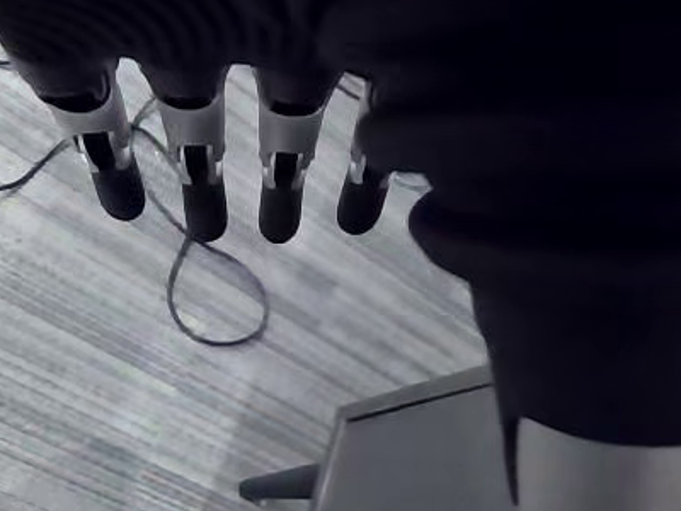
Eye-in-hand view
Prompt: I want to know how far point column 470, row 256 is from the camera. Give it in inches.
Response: approx. 2.3 in

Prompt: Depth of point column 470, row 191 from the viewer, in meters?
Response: approx. 0.057 m

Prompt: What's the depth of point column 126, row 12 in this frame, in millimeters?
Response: approx. 75 mm

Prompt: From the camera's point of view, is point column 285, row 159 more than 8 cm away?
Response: yep

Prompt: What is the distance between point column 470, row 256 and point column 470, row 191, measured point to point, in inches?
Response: approx. 0.3 in

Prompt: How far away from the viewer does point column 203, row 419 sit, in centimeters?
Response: approx. 59.6 cm

